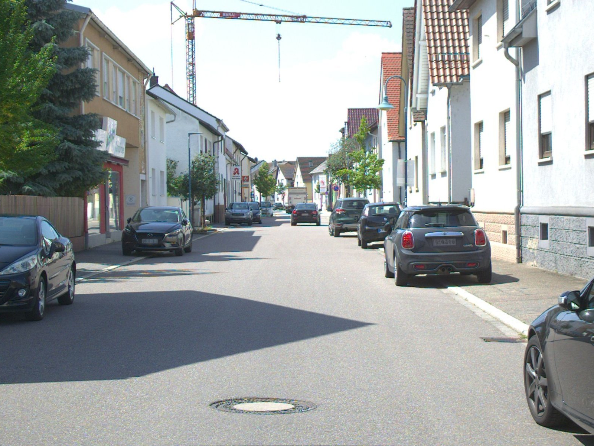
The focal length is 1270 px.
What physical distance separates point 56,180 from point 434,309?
702 inches

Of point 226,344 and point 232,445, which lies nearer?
point 232,445

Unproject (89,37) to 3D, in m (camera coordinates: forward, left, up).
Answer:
(40.29, 6.58, 5.85)

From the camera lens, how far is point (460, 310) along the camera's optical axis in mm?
17959

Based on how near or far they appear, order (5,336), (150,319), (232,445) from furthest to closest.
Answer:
(150,319)
(5,336)
(232,445)

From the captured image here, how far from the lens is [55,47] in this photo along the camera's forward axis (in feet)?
110

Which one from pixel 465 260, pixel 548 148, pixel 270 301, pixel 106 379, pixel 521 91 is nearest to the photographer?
pixel 106 379

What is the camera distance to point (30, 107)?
1102 inches

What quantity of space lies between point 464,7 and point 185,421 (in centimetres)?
2746

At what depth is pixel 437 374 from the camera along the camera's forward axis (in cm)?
1138

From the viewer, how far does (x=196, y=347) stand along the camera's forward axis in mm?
13191

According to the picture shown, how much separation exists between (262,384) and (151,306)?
833 centimetres

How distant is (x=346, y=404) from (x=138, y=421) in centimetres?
169

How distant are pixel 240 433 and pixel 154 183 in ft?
170

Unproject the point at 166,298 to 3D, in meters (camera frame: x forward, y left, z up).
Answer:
(20.08, 2.06, -1.18)

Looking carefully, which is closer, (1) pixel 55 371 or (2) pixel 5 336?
(1) pixel 55 371

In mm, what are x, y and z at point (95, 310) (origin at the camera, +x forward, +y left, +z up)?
(18160, 2875, -1245)

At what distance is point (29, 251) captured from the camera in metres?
16.8

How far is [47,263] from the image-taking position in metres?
16.8

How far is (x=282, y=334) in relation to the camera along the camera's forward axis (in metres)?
14.6

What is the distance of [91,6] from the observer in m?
40.3

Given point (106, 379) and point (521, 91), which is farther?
point (521, 91)

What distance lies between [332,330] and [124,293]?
694cm
